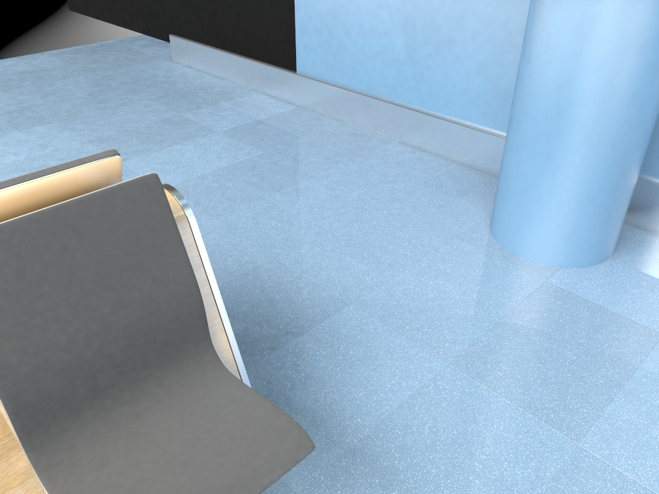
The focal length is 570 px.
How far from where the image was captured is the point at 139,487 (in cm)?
121

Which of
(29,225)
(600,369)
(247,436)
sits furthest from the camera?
(600,369)

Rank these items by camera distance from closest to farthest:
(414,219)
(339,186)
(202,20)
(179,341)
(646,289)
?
(179,341) → (646,289) → (414,219) → (339,186) → (202,20)

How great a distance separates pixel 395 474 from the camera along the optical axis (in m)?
1.69

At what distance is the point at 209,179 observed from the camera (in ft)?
11.0

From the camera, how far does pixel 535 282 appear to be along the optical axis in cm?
251

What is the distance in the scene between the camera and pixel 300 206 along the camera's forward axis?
10.1ft

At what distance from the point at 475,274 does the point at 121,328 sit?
1672 mm

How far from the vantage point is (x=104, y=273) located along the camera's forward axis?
51.0 inches

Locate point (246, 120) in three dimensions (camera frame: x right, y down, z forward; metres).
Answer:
(-0.61, -0.93, 4.18)

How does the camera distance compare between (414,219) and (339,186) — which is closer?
(414,219)

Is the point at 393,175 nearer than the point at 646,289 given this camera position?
No

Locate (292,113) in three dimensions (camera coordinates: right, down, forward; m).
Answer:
(-0.28, -1.01, 4.30)

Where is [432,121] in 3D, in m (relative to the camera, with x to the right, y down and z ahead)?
(0.65, -0.79, 3.58)

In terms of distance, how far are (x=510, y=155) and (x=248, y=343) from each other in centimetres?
142

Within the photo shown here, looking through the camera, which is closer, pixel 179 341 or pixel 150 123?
pixel 179 341

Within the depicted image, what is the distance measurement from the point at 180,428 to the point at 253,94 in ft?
12.3

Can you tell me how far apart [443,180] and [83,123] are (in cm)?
260

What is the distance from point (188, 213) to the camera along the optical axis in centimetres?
150

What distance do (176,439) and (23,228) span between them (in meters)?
0.58

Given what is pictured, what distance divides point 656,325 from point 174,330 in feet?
6.18

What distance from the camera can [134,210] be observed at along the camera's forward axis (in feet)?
4.37

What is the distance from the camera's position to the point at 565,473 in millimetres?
1699
